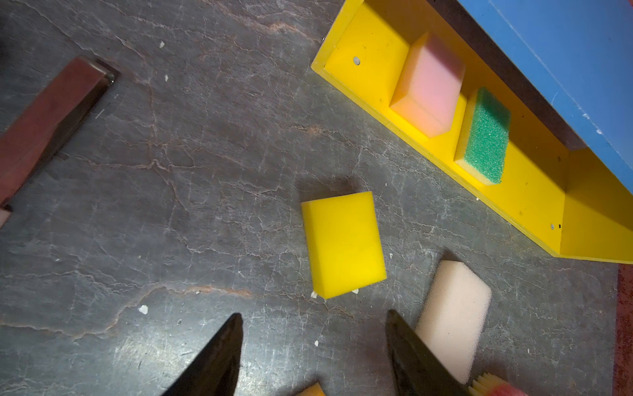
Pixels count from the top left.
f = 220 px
Someone behind the camera has a finger on the green sponge at (x=482, y=145). Should I tell them to slide it left or right to reach the small yellow sponge at (x=339, y=219)?
left

In standard pixel coordinates, does the small yellow sponge at (x=339, y=219) have a smaller x-coordinate than the green sponge at (x=482, y=145)?
yes

If this picture were rotated 90 degrees clockwise, which of the white sponge at (x=449, y=327) or the green sponge at (x=482, y=145) would be further left?
the white sponge

With y growing downward, would a filter keeping objects whose y is smaller than the y of the white sponge at (x=449, y=327) keep the small yellow sponge at (x=339, y=219)?
yes

If y coordinates were measured upward from the bottom edge of the photo, which of the green sponge at (x=482, y=145) or the small yellow sponge at (x=339, y=219) would have the larger y?
the green sponge

